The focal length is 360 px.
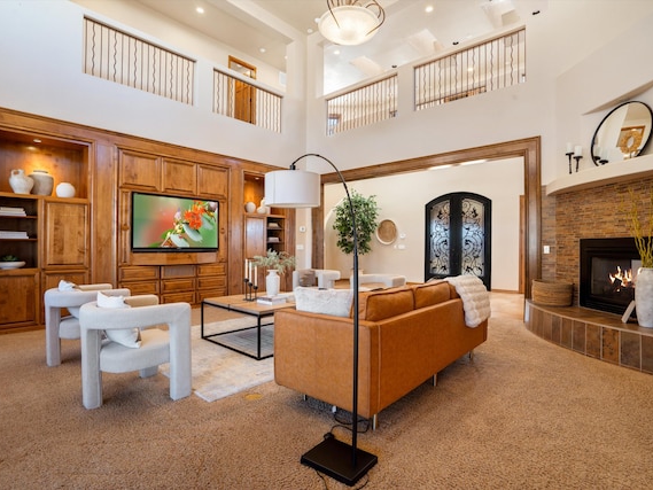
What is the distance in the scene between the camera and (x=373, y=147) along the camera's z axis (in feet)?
23.0

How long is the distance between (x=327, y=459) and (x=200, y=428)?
0.85 m

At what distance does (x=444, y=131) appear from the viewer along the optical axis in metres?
6.11

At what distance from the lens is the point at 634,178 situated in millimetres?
3713

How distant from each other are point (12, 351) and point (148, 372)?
1877mm

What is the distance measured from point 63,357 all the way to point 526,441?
3986 mm

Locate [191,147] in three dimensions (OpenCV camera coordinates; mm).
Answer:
(-2305, -1661, 6133)

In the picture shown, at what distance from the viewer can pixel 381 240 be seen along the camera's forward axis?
10.4 metres

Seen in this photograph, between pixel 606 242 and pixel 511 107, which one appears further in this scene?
pixel 511 107

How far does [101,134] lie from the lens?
5.16 meters

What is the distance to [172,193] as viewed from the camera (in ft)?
19.4

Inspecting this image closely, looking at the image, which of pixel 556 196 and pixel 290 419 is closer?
pixel 290 419

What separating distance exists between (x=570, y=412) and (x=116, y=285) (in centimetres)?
559

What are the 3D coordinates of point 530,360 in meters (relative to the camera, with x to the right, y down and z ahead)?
(1.99, 1.13, 3.51)

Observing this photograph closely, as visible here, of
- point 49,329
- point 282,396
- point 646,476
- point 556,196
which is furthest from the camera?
point 556,196

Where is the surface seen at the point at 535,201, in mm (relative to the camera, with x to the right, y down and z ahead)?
(2990, -625, 5147)

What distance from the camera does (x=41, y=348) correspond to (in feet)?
12.6

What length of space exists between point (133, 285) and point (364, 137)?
16.0 ft

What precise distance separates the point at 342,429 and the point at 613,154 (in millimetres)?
4411

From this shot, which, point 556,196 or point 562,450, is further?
point 556,196

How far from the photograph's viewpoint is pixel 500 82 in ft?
30.5

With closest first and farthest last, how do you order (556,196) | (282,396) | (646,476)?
(646,476) → (282,396) → (556,196)

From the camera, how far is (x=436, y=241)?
941 cm
